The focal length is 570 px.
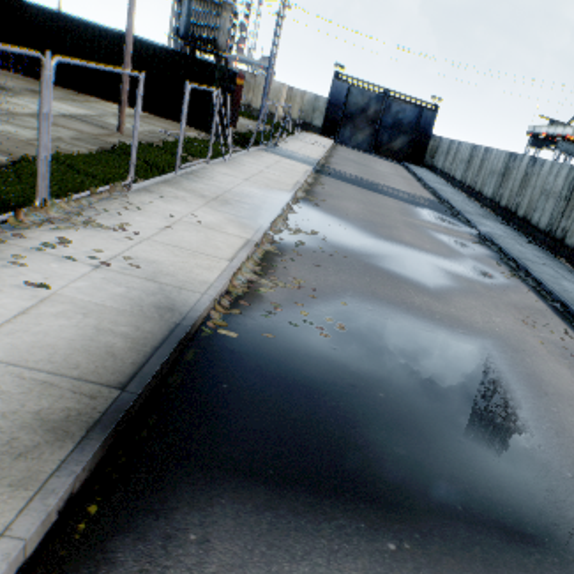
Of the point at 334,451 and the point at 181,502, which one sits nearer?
the point at 181,502

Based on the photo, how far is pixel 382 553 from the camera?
3886 mm

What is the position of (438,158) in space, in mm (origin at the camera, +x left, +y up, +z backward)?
(-15608, 12623, -58428)

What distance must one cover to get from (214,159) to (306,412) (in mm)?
16553

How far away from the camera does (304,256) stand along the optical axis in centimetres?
1208

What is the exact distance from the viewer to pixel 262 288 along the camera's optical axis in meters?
9.35

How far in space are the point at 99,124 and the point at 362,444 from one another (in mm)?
18903

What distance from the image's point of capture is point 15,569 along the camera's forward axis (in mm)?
3173

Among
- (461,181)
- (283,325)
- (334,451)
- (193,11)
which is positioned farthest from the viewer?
(461,181)

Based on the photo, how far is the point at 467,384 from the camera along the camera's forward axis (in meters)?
7.45

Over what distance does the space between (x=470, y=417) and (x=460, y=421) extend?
237 millimetres

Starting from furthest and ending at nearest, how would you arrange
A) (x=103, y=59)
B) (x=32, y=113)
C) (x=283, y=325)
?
(x=103, y=59)
(x=32, y=113)
(x=283, y=325)

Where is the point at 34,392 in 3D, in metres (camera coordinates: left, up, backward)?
(1.95, -0.88, -4.74)

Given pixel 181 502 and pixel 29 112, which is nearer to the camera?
pixel 181 502

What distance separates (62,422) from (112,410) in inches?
15.7

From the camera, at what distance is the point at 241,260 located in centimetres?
987

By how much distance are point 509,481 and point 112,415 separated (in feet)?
12.3

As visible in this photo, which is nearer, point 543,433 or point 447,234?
point 543,433

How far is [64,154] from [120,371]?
404 inches

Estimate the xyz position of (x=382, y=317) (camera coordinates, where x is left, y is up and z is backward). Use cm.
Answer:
(-163, -54, -945)

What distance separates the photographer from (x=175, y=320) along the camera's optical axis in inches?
267

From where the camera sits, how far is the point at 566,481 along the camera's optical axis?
214 inches

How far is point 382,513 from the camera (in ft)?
14.3
